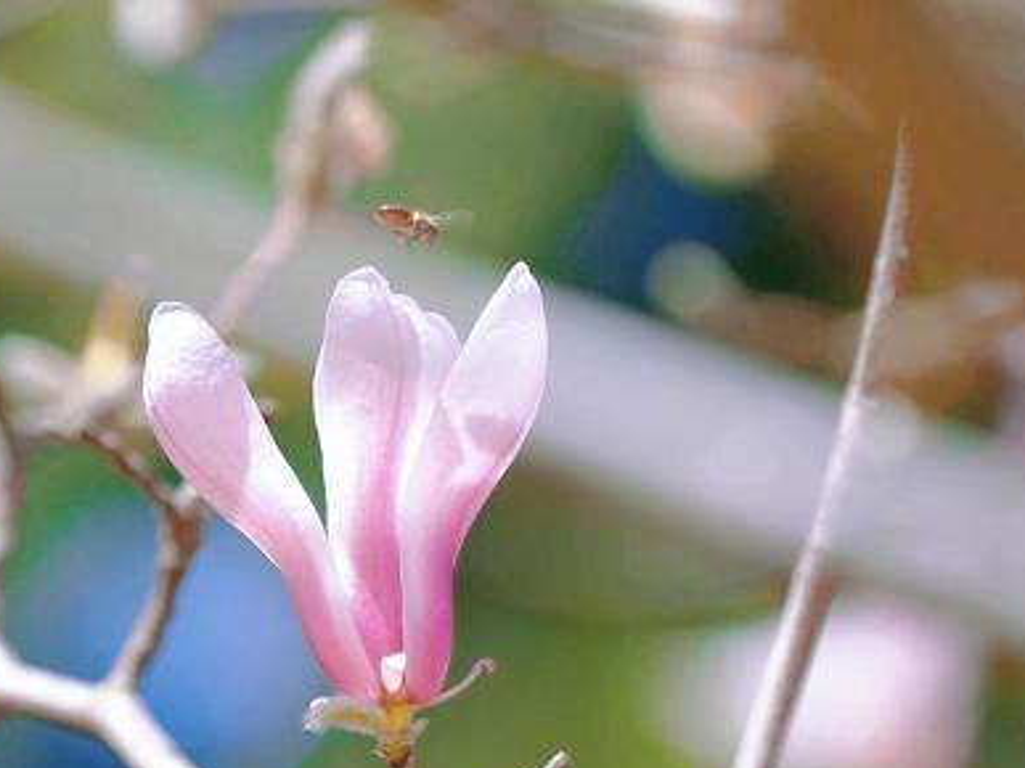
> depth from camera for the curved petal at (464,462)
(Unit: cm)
65.7 cm
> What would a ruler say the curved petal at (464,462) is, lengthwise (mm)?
70 mm
